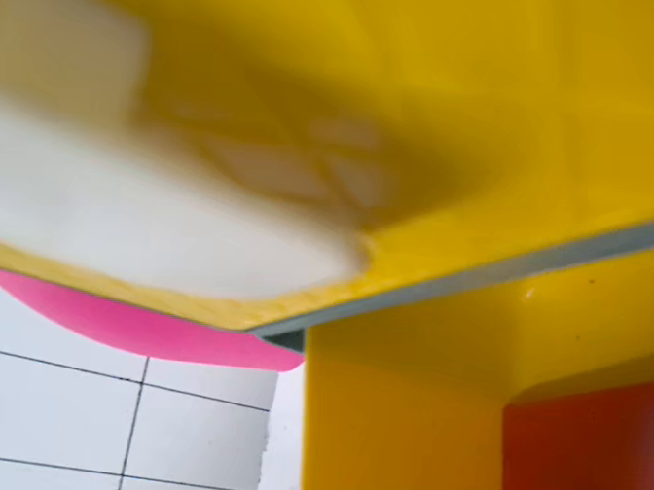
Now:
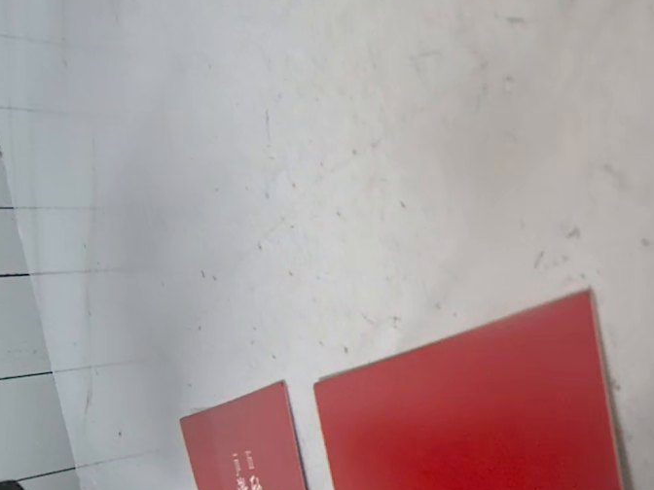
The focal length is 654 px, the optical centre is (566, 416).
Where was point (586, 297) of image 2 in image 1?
moved
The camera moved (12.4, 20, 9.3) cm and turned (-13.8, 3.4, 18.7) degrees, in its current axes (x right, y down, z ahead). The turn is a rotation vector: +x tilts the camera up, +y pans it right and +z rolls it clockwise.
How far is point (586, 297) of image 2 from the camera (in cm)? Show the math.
Match in image 1: it moved, so can't triangulate
Depth by eye ≈ 9.8 cm
